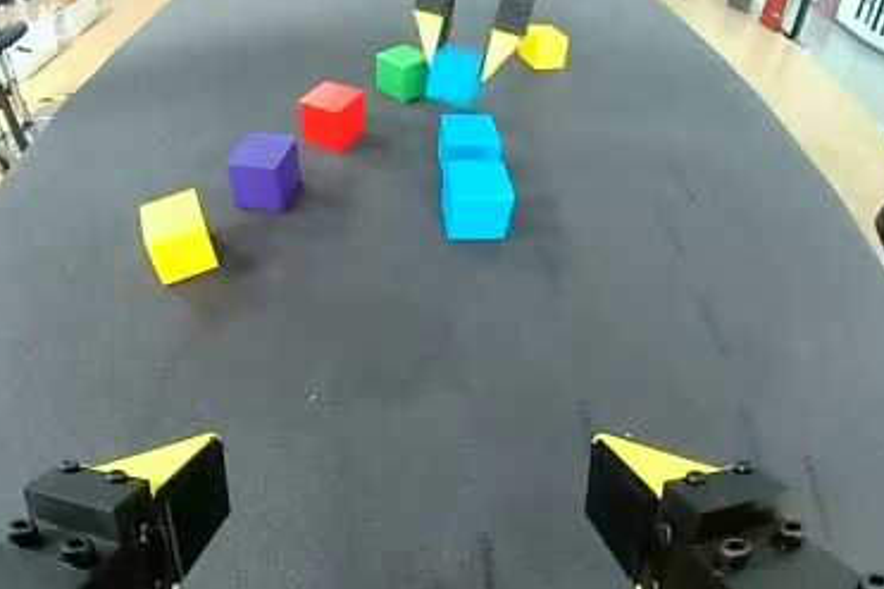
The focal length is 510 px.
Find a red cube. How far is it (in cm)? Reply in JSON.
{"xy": [332, 110], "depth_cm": 28.2}
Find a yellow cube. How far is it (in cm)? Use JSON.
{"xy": [175, 225], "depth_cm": 21.2}
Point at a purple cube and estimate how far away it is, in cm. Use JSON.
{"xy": [263, 163], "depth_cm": 24.4}
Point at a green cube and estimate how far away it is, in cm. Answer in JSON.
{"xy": [401, 67], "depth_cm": 32.7}
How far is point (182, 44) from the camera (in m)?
0.42
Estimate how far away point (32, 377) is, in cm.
18.3
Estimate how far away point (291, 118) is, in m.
0.33
